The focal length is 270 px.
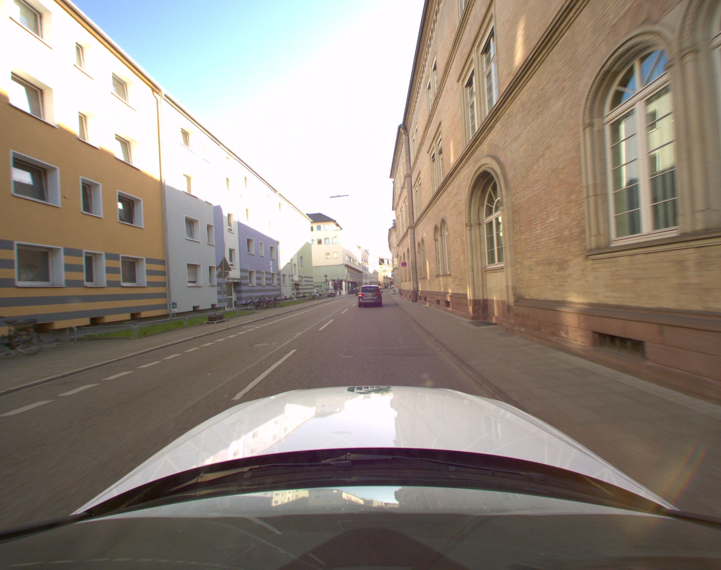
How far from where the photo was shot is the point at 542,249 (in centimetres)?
569

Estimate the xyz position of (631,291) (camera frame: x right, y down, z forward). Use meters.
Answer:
(3.75, 0.11, 3.81)

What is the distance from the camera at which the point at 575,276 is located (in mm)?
4804

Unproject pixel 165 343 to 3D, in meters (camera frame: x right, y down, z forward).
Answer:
(-6.37, 1.88, 8.59)

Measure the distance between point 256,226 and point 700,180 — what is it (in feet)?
84.9

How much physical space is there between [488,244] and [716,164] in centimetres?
663

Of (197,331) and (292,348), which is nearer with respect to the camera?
(292,348)

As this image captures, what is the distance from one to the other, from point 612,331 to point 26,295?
14905mm

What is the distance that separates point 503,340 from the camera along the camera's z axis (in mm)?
6217

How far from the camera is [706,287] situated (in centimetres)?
294

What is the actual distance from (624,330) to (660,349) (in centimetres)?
51

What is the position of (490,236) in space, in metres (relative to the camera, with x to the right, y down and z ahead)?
(4.43, -1.65, 9.56)

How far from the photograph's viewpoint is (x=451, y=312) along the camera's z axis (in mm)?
12078

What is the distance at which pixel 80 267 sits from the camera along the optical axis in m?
10.0

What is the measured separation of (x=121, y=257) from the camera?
38.7ft

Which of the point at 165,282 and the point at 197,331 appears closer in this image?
the point at 197,331

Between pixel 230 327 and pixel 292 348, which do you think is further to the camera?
pixel 230 327

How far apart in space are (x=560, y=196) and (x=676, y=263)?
7.67ft

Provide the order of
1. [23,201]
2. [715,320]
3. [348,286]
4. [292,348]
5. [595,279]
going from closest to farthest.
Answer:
1. [715,320]
2. [595,279]
3. [292,348]
4. [23,201]
5. [348,286]

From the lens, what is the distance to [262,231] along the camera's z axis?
2581cm

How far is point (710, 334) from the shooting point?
2864 millimetres

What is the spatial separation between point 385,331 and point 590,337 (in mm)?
5515

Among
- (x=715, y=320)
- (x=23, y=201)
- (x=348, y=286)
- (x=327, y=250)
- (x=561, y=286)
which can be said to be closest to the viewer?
(x=715, y=320)
